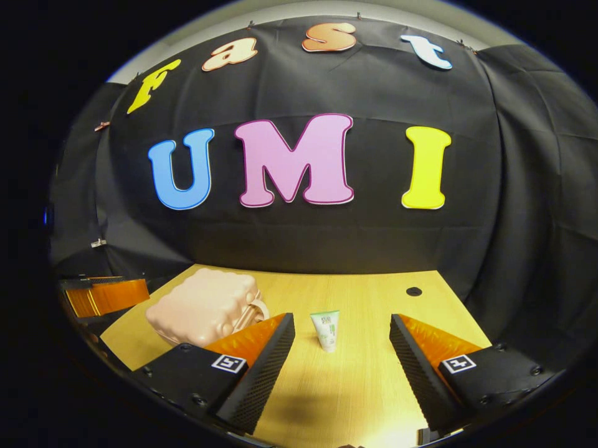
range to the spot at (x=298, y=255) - 28.4 inches
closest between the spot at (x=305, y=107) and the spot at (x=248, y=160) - The spot at (x=305, y=107)
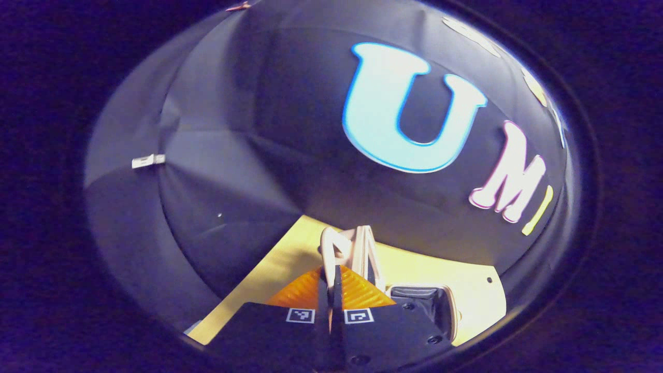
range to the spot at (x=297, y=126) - 14.3 inches
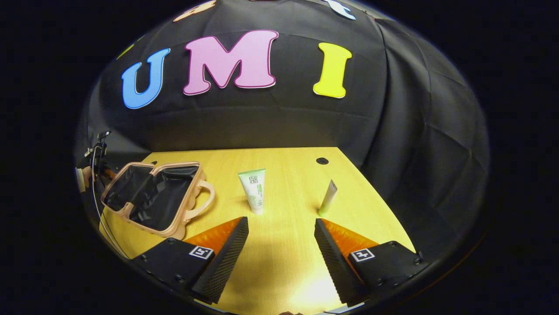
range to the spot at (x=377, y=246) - 2.5 inches
